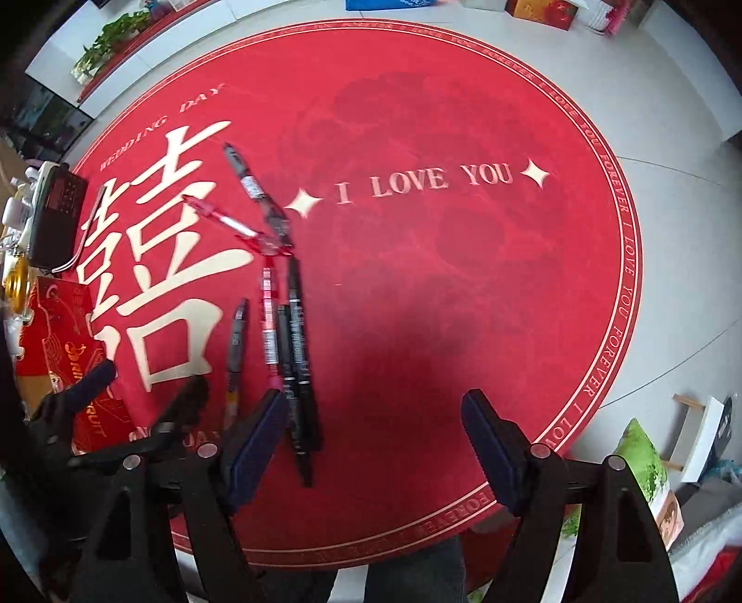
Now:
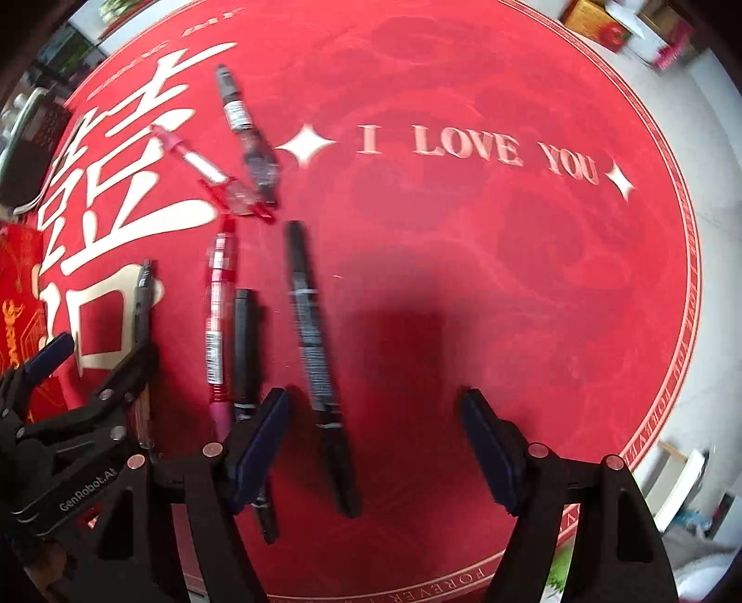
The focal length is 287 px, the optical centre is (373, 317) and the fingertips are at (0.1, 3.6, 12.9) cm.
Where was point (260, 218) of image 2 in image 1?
[284, 256]
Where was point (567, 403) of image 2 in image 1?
[510, 358]
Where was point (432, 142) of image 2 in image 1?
[384, 186]
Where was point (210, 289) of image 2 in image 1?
[264, 305]
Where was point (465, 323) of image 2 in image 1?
[424, 311]
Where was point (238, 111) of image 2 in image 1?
[252, 184]
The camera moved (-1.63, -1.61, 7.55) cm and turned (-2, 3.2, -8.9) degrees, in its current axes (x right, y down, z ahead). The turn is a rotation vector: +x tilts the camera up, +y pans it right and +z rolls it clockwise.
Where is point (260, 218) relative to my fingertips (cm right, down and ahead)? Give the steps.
Same point in image 1: (284, 256)
Lens distortion: too large to triangulate
Estimated depth ≈ 12.1 cm
Right of the camera ≈ -5.3 cm
Down from the camera ≈ -4.6 cm
Offset = (right, down, depth) - fingertips = (-5.3, -4.6, 12.1) - (0.1, 3.6, 12.9) = (-5.4, -8.2, -0.8) cm
Between the fingers? no
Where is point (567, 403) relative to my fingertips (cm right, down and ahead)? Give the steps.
Same point in image 1: (510, 358)
Lens distortion: too large to triangulate
Estimated depth ≈ 11.7 cm
Right of the camera ≈ 9.9 cm
Down from the camera ≈ 4.4 cm
Offset = (right, down, depth) - fingertips = (9.9, 4.4, 11.7) - (0.1, 3.6, 12.9) = (9.8, 0.8, -1.2) cm
Between the fingers? no
